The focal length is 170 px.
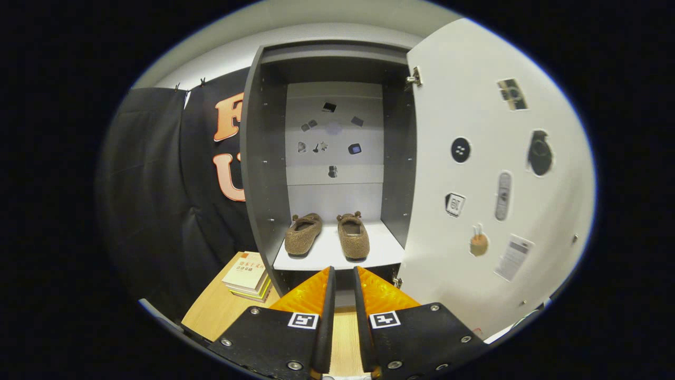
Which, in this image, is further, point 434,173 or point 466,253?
point 434,173

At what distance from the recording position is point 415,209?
1.086 feet

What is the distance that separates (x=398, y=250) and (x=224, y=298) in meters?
0.714

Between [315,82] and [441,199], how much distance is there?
1.931ft

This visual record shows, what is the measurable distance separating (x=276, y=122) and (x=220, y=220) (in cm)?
78.1

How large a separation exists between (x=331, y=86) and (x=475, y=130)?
539mm

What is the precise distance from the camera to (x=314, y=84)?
19.20 inches

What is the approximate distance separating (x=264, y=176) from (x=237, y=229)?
0.695 m

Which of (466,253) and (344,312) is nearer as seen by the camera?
(466,253)

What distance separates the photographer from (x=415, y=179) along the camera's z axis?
0.340 metres

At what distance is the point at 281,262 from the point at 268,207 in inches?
6.12

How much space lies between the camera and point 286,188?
56.2 cm

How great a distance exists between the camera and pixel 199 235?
764mm

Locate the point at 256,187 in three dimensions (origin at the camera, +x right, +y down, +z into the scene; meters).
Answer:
(-0.177, -0.022, 0.325)

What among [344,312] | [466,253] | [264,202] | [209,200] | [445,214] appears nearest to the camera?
[466,253]

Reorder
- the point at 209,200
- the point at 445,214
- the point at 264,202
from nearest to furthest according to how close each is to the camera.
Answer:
the point at 445,214
the point at 264,202
the point at 209,200

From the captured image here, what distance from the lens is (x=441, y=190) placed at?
0.801 ft

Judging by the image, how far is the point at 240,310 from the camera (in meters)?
0.424

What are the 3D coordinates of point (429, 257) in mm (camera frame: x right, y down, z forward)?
(161, 128, 271)

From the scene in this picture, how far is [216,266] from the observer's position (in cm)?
82.7

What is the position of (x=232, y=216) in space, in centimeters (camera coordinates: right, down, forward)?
(-61.6, 12.6, 82.5)

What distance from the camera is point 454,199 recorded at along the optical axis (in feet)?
0.702

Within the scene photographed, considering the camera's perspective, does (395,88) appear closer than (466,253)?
No
